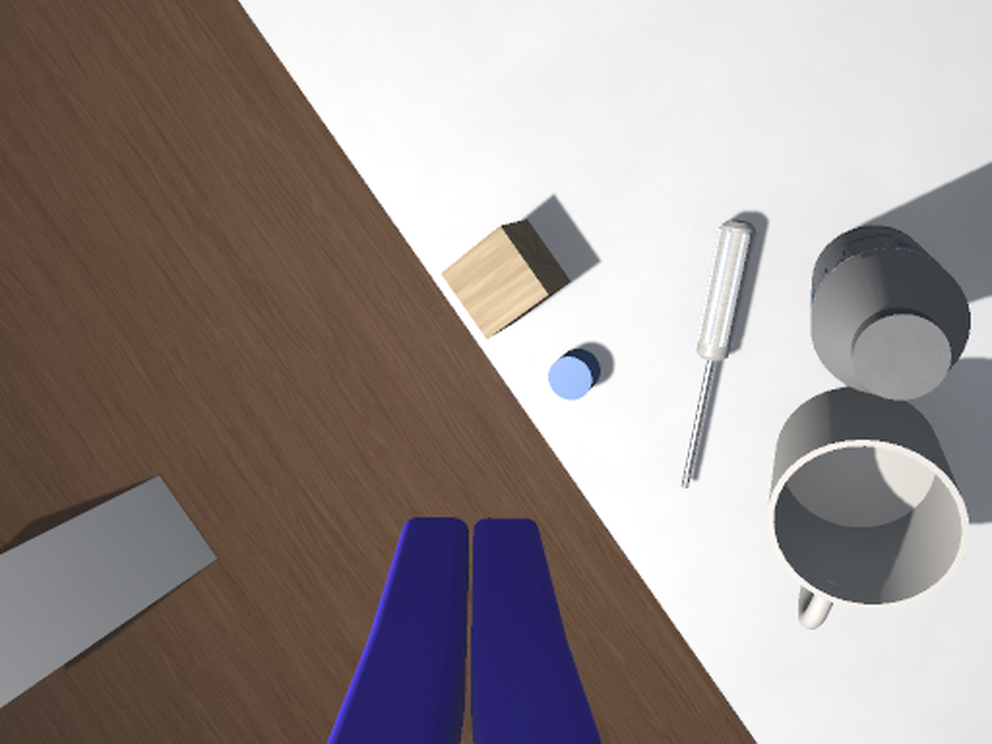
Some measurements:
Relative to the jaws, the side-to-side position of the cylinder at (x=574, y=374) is 0.06 metres right.
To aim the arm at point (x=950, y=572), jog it 0.21 metres right and 0.16 metres down.
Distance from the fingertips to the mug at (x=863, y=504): 0.41 metres.
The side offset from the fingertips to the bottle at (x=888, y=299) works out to 0.15 metres right.
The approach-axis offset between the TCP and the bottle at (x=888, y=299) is 0.18 metres.
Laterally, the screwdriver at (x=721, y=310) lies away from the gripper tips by 0.13 metres right.
